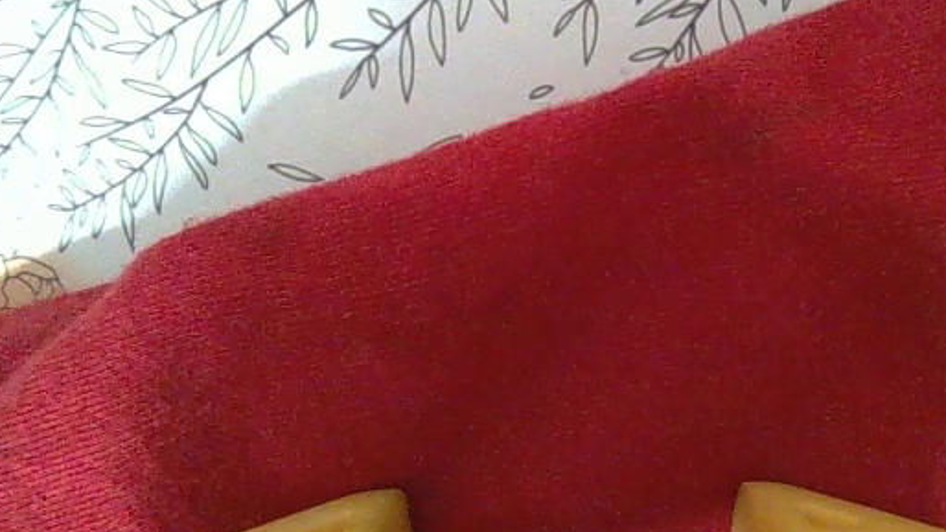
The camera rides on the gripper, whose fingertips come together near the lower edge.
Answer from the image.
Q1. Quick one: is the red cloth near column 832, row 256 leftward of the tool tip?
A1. no

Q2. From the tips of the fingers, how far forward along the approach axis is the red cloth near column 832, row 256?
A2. about 8 mm

